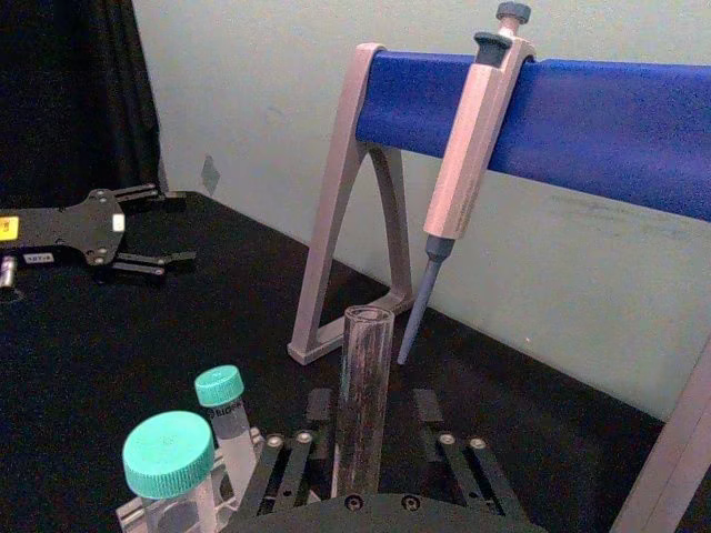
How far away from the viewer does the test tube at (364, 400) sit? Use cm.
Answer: About 14.2 cm from the camera.
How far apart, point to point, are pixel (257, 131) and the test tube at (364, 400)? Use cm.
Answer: Somewhere around 59.5 cm.
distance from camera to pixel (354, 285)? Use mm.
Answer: It's 547 mm away.
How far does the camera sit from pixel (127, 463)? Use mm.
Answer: Around 165 mm.
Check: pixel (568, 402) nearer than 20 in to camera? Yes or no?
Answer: Yes
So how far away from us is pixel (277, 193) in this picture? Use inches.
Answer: It's 26.6 in away.
